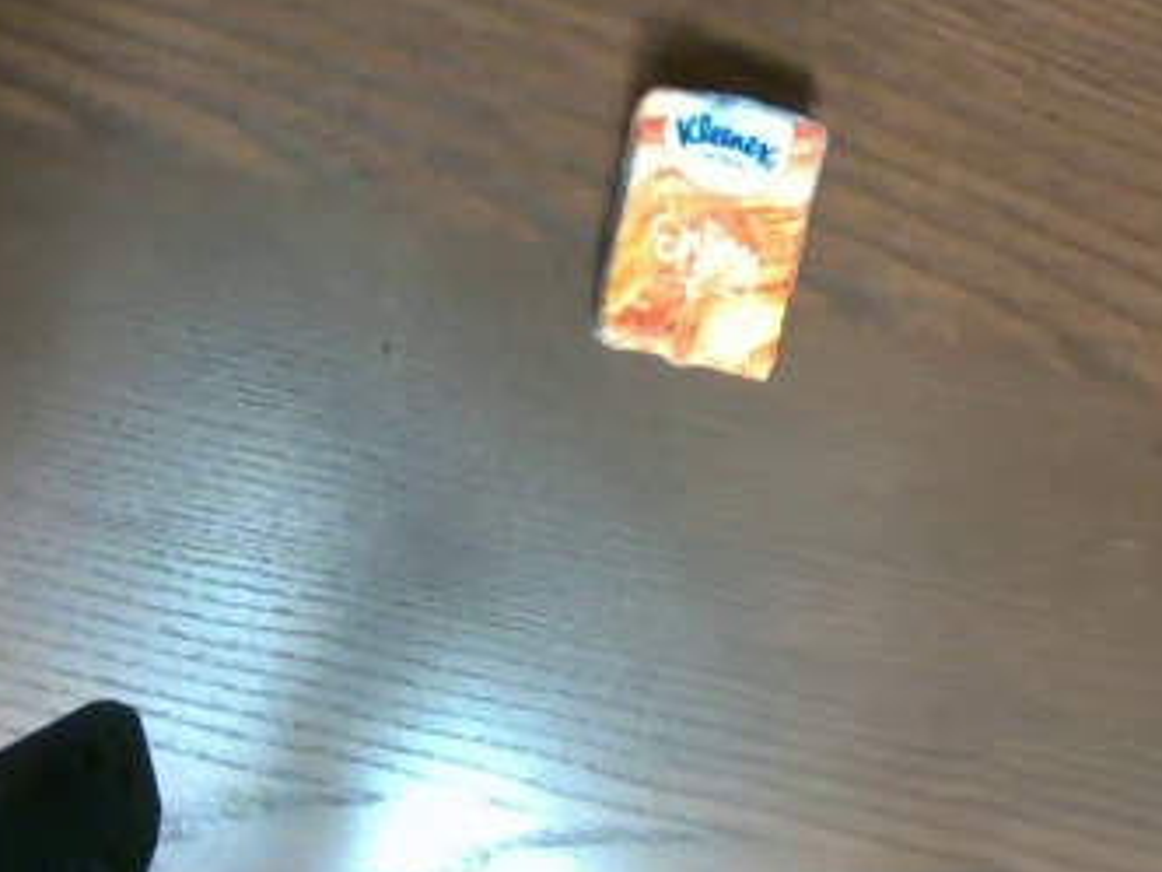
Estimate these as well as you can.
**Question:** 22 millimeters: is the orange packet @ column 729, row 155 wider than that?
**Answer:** Yes

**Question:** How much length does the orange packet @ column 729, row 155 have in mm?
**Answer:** 74 millimeters

